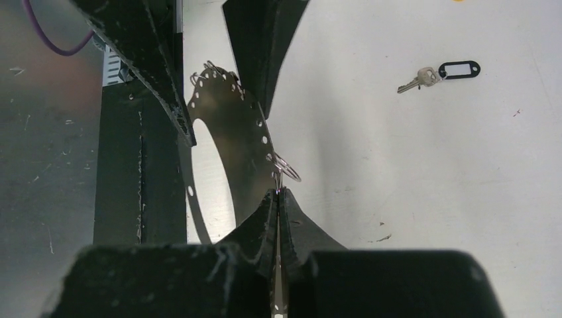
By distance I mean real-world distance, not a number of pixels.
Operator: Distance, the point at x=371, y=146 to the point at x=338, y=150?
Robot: 3.9 cm
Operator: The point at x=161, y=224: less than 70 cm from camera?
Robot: yes
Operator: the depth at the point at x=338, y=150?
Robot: 35.4 cm
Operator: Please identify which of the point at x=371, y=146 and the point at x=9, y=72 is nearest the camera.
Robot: the point at x=371, y=146
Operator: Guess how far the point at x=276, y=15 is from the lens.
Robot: 11.8 cm
